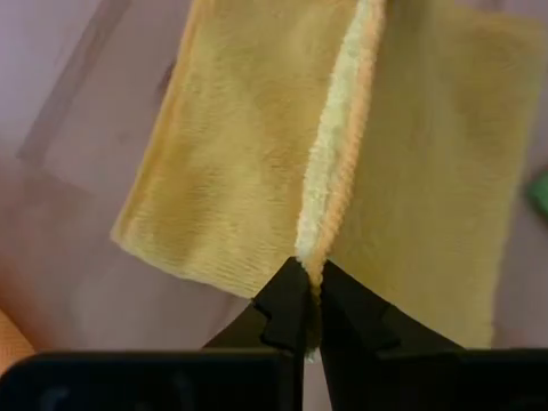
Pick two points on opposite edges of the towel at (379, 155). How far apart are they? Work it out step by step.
True span ≈ 16.8 cm
Edges: (162, 108), (515, 185)
Span in pixels = √((515 − 162)² + (185 − 108)²) = 361 px
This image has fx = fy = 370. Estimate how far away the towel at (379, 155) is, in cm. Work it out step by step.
Distance = focal length × true span ÷ span in pixels = 370 × 16.8 ÷ 361 = 17.2 cm
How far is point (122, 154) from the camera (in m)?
0.17
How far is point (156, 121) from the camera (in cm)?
17.1
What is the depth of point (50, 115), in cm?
17.2
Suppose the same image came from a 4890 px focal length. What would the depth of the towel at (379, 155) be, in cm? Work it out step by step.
Distance = focal length × true span ÷ span in pixels = 4890 × 16.8 ÷ 361 = 227.6 cm
